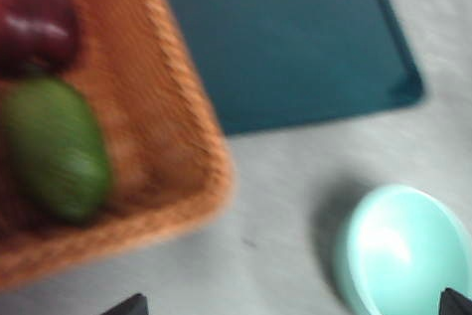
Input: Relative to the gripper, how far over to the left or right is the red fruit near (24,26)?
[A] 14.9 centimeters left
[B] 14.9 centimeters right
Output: A
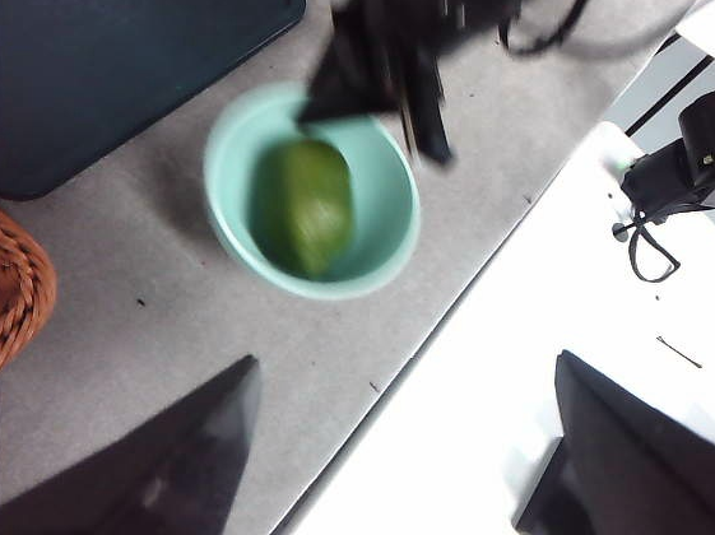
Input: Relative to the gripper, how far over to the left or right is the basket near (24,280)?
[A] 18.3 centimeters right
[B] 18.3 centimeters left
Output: B
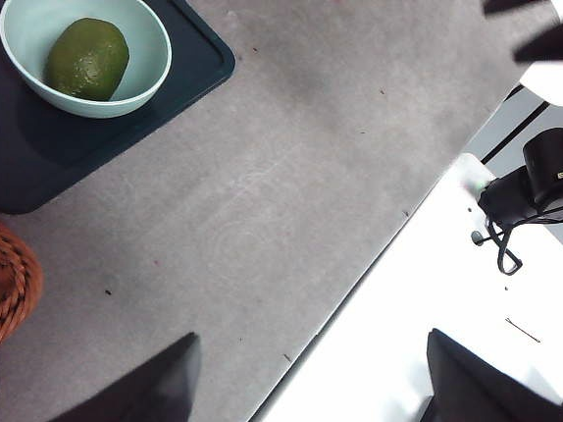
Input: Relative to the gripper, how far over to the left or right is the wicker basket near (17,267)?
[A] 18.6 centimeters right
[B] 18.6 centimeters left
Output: B
